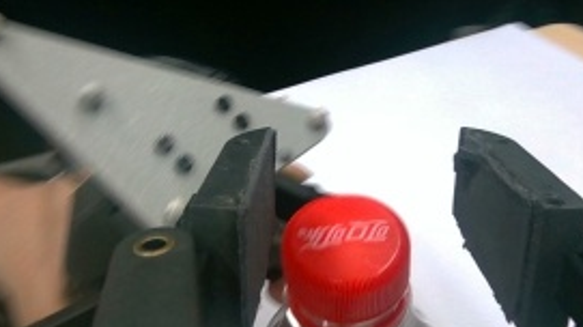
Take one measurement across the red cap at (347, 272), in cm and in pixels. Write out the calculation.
True span ≈ 2.3 cm
Opposite edges: (285, 272), (407, 272)
Span in the image = 407 − 285 = 122 px
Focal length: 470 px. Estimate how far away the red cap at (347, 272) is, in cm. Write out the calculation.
Distance from the camera = focal length × true span ÷ span in the image = 470 × 2.3 ÷ 122 = 8.9 cm
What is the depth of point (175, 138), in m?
0.121
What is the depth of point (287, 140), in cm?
13.6
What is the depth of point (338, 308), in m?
0.084
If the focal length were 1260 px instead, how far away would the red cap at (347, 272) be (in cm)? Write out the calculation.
Distance from the camera = focal length × true span ÷ span in the image = 1260 × 2.3 ÷ 122 = 23.8 cm
